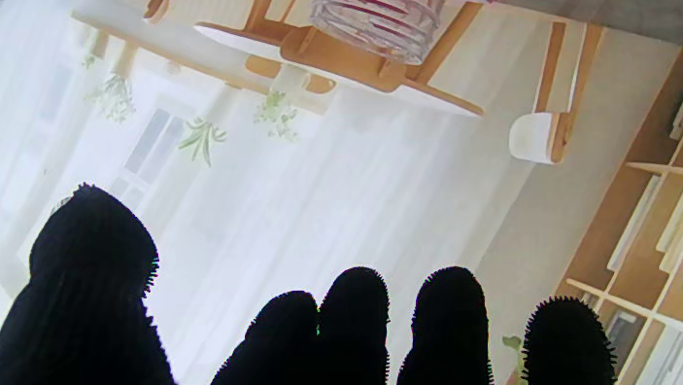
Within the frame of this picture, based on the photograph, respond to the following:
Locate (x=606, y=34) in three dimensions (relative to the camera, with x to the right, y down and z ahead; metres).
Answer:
(0.240, -0.142, 0.499)

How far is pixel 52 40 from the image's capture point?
0.80 m

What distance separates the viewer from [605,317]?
426mm

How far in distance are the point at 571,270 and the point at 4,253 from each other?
745 mm

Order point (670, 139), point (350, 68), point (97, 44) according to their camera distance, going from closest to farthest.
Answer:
point (670, 139) < point (350, 68) < point (97, 44)

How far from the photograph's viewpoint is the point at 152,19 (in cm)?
74.1

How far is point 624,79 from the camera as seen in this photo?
18.97 inches

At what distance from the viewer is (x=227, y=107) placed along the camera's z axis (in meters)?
0.66

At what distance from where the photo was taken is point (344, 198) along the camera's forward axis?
0.55 m

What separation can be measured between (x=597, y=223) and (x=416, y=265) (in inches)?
6.14

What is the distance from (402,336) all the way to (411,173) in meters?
0.16

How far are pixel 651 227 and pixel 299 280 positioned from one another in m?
0.32

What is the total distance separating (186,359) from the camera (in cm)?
57.2

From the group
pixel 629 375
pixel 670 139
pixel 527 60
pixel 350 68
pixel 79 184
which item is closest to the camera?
pixel 629 375

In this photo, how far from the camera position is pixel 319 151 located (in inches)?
22.75

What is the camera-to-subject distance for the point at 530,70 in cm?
51.6

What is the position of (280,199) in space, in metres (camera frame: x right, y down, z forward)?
(-0.068, 0.008, 0.578)

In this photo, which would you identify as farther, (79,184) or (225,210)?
(79,184)

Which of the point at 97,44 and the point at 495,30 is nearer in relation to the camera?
the point at 495,30

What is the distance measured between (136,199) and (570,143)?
50.8 centimetres

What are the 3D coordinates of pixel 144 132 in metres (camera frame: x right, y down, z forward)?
(-0.265, -0.080, 0.704)

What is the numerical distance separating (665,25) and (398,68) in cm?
23.7

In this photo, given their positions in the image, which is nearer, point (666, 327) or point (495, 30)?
point (666, 327)
